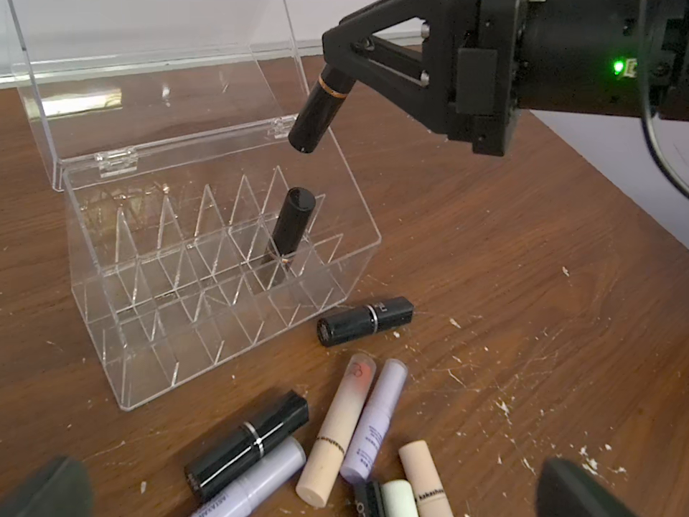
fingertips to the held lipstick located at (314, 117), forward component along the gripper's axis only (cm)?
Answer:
20.9 centimetres
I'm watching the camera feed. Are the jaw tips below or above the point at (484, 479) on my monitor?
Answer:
above
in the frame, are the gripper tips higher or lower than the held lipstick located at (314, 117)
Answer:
lower
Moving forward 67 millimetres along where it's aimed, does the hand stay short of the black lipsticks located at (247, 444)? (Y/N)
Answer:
Y
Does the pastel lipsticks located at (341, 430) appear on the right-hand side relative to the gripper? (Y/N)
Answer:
Y
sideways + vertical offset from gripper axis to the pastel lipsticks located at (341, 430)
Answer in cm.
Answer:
2.1 centimetres right; 16.3 centimetres down
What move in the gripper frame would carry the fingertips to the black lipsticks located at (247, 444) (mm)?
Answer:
33 millimetres left; 151 millimetres down; 121 millimetres forward
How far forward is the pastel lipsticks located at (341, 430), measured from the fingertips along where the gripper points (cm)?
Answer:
13.9 centimetres
